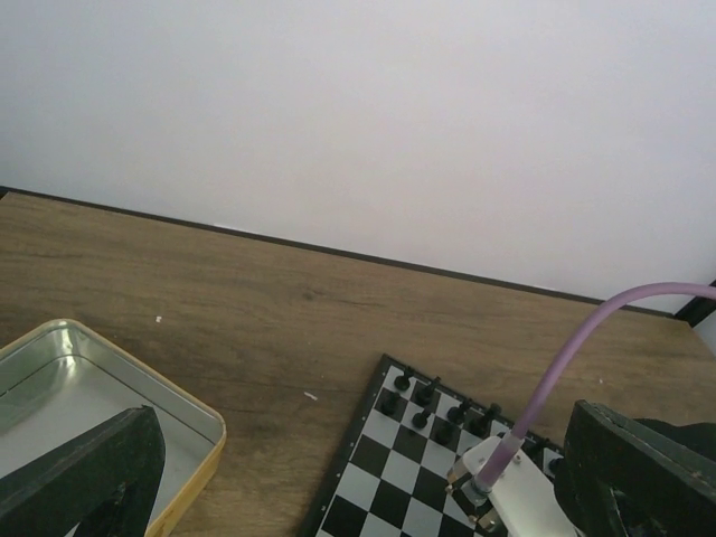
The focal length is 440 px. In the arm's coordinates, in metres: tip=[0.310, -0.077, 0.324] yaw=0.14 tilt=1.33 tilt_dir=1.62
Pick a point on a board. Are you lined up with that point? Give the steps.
Board: pixel (382, 489)
Where the gripper would land, going straight down: below the picture
Error right in the picture ≈ 0.112 m
Error up in the picture ≈ 0.126 m
Picture right, in the arm's axes = (cos(yaw), sin(yaw)) = (cos(0.14), sin(0.14)) = (0.990, 0.140)
Picture up, in the arm's axes = (-sin(yaw), cos(yaw)) = (-0.140, 0.990)
Move = error right × picture right + error up × picture up = 0.112 × (0.990, 0.140) + 0.126 × (-0.140, 0.990) = (0.093, 0.140) m
Goal = tip + move = (0.310, -0.077) + (0.093, 0.140) = (0.403, 0.063) m
Distance to move = √(0.093² + 0.140²) = 0.168 m
Lined up (within 0.02 m)? 0.168 ≥ 0.02, so no
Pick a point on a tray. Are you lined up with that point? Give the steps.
Tray: pixel (65, 379)
Where the gripper would land, going straight down: below the picture
Error right in the picture ≈ -0.182 m
Error up in the picture ≈ 0.189 m
Picture right, in the arm's axes = (cos(yaw), sin(yaw)) = (cos(0.14), sin(0.14)) = (0.990, 0.140)
Picture up, in the arm's axes = (-sin(yaw), cos(yaw)) = (-0.140, 0.990)
Move = error right × picture right + error up × picture up = -0.182 × (0.990, 0.140) + 0.189 × (-0.140, 0.990) = (-0.207, 0.162) m
Goal = tip + move = (0.310, -0.077) + (-0.207, 0.162) = (0.103, 0.085) m
Distance to move = √((-0.207)² + 0.162²) = 0.263 m
Lined up (within 0.02 m)? 0.263 ≥ 0.02, so no
